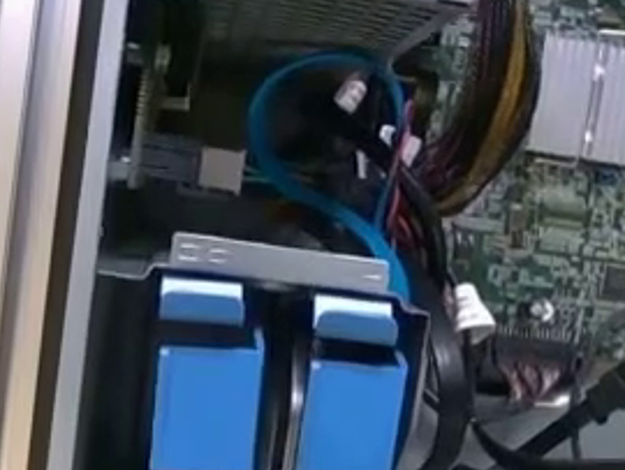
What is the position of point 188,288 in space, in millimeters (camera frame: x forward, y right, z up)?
(176, -24, -10)

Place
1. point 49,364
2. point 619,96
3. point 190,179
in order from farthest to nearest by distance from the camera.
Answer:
point 619,96, point 190,179, point 49,364

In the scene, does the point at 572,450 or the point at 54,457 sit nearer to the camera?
the point at 54,457

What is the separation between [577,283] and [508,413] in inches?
2.11

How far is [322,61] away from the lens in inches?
9.31

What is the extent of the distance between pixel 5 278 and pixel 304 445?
0.593 ft

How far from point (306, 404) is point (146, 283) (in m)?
0.04

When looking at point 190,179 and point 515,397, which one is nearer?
point 190,179

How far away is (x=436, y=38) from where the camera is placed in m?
0.31

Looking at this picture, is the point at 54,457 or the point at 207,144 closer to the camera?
the point at 54,457

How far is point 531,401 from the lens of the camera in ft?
1.08

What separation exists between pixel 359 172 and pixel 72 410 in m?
0.12

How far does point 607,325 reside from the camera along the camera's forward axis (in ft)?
1.10

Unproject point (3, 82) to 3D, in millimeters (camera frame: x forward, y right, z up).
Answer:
(323, -109, 53)

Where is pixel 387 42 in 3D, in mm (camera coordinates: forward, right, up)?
(217, 18, 45)

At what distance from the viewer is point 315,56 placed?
234mm

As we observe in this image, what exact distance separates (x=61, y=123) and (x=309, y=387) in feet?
0.60

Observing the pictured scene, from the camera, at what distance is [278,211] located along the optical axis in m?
0.24

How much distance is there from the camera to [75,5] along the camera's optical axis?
32.2 centimetres

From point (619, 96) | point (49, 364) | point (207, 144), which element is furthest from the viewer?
point (619, 96)

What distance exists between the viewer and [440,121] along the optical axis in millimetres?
293

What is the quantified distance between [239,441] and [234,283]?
1.25 inches

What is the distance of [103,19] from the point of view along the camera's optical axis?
0.16 m
